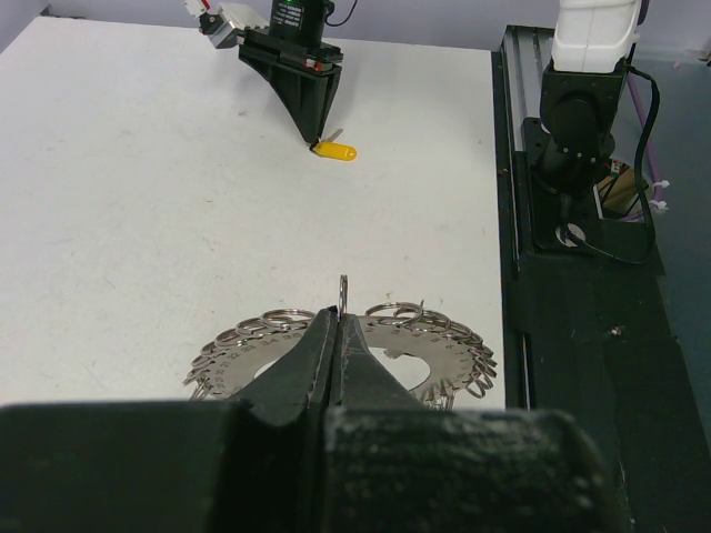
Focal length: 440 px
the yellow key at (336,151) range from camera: 0.512 m
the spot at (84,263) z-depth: 0.436 m
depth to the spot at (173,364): 0.381 m
